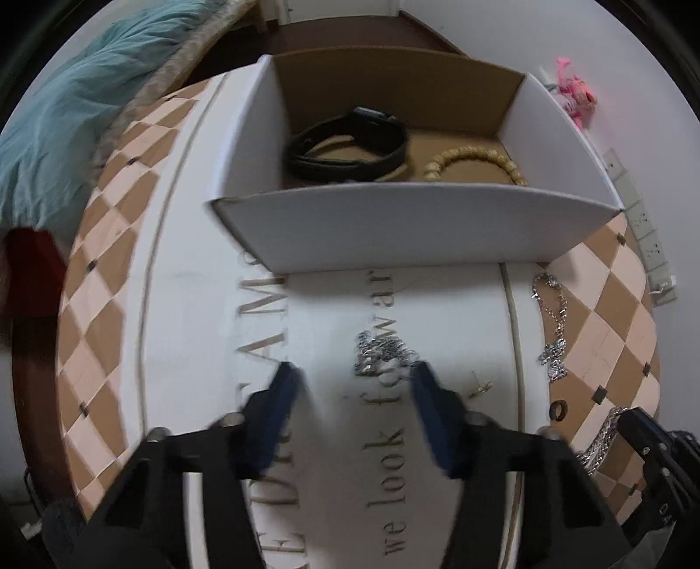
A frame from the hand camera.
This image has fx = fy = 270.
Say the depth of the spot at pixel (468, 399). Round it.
Roughly 5 in.
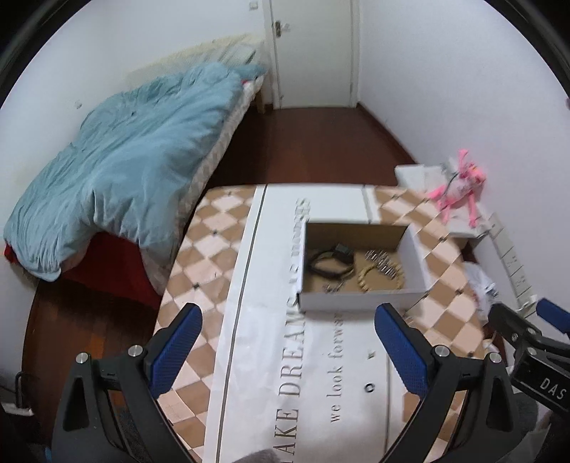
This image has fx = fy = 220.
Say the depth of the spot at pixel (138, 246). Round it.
Roughly 16 in.
